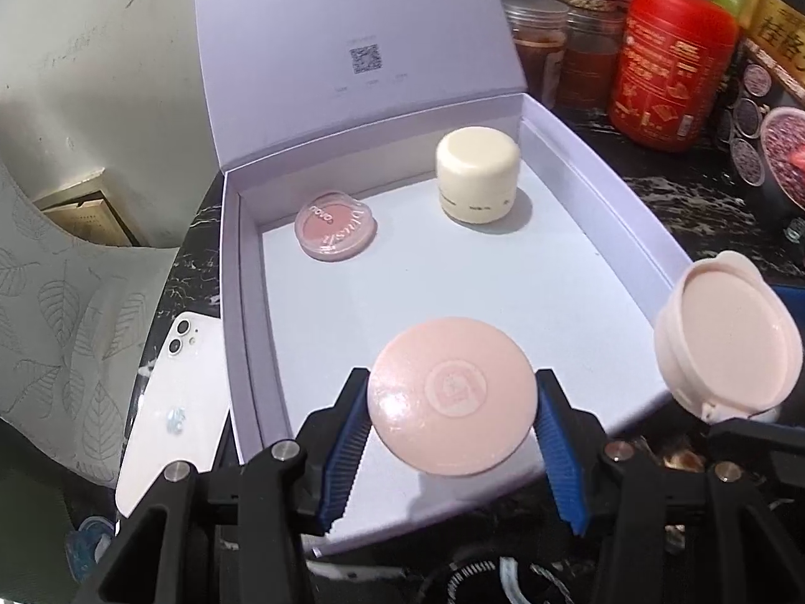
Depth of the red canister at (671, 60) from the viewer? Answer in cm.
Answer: Approx. 24.3 centimetres.
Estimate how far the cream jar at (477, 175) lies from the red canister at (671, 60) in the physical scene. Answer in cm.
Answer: Approx. 20.5 centimetres.
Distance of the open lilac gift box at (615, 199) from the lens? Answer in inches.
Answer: Approx. 8.3 inches.
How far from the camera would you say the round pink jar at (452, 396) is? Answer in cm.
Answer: Approx. 10.5 centimetres.
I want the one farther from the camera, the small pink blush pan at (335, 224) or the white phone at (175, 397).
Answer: The small pink blush pan.
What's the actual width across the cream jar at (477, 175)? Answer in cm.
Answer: Approx. 5.1 centimetres.
